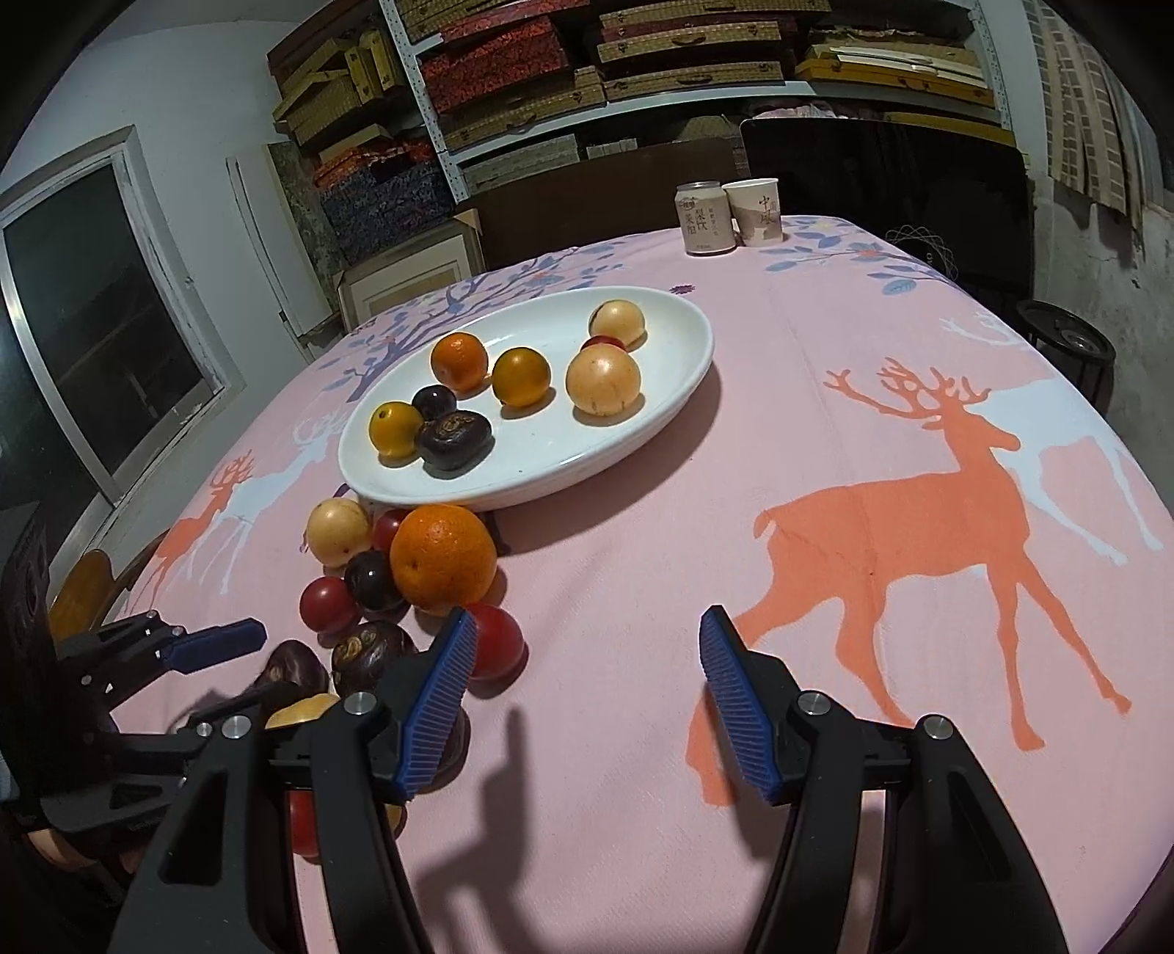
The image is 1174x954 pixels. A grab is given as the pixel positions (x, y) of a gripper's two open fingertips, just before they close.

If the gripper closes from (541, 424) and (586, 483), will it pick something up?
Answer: No

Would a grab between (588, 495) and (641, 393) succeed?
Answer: No

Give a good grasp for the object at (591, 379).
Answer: [[555, 411], [660, 380]]

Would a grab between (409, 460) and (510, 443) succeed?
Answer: No

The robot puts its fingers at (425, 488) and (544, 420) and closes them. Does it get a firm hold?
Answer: No

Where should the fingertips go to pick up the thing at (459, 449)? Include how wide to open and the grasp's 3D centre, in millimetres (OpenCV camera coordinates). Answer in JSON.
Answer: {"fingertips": [[404, 484], [516, 418]], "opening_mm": 79, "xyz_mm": [-78, -30, 263]}

